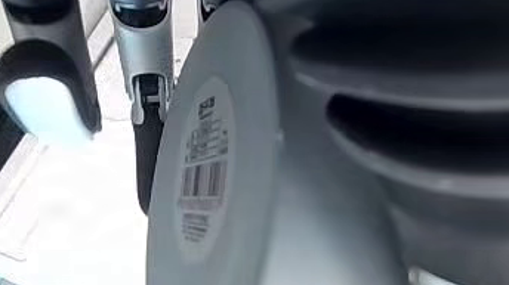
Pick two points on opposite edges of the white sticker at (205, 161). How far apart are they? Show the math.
True size ≈ 4.0 cm
Edge pixels: (194, 261), (215, 77)
Size in pixels = √((215 - 194)² + (261 - 77)²) = 185 px
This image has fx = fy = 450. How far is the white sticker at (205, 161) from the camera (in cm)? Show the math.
Distance = focal length · true size / size in pixels = 450 · 4.0 / 185 = 9.7 cm
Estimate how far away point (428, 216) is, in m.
0.065
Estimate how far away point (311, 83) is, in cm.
6.7
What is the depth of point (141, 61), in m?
0.154
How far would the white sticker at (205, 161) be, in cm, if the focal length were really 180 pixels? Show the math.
Distance = focal length · true size / size in pixels = 180 · 4.0 / 185 = 3.9 cm
